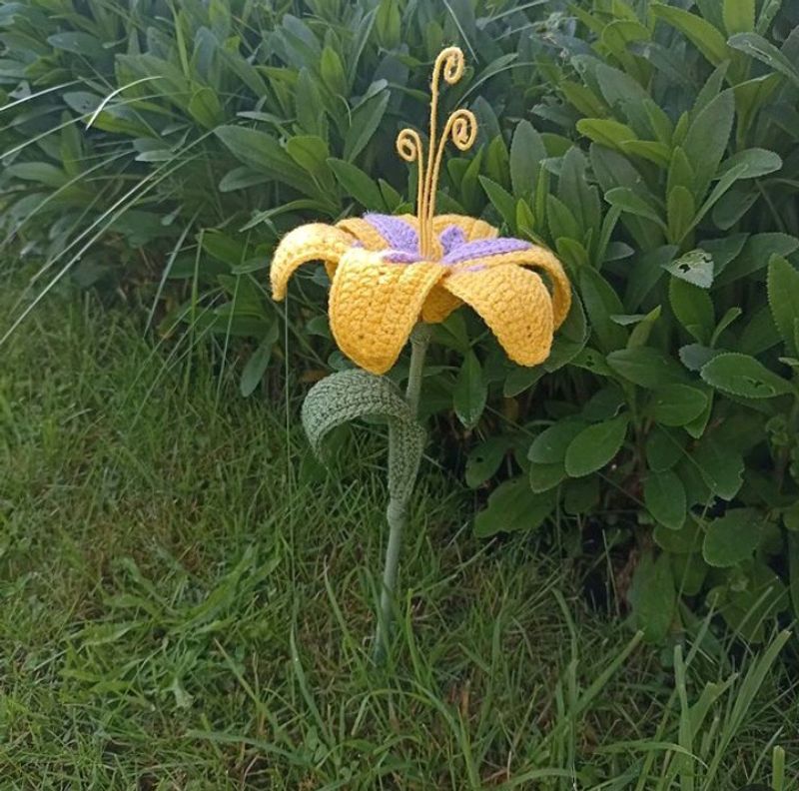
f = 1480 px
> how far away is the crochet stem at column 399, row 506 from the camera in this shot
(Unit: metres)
Roughly 0.973 metres.
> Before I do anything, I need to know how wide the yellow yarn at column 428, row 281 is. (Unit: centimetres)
I'd put it at 18.4 centimetres.
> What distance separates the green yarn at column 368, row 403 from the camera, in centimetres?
Around 87.9 centimetres.
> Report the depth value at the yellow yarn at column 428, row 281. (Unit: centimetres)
Its depth is about 83.3 centimetres.
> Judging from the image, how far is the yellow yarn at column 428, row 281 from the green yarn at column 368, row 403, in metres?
Somewhere around 0.090 metres.
